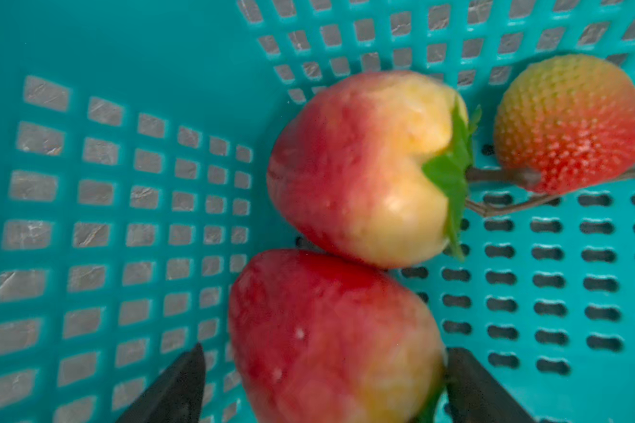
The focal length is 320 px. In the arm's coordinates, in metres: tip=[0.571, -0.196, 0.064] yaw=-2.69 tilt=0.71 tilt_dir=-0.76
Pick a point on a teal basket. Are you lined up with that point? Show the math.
Teal basket: pixel (89, 17)
Spot straight below the gripper: (313, 373)
Gap right in the image ≈ -0.046 m
Gap up in the image ≈ 0.088 m
Image right, in the arm's axes = (cos(yaw), sin(yaw)) = (cos(-2.69), sin(-2.69)) = (-0.900, -0.436)
Image up, in the arm's axes = (-sin(yaw), cos(yaw)) = (0.436, -0.900)
Move = gap right × image right + gap up × image up = -0.046 × (-0.900, -0.436) + 0.088 × (0.436, -0.900) = (0.080, -0.059) m
New position = tip + move = (0.571, -0.196) + (0.080, -0.059) = (0.651, -0.255) m
Distance to move = √(0.080² + (-0.059)²) = 0.099 m
Lined up (within 0.02 m)? 0.099 ≥ 0.02, so no
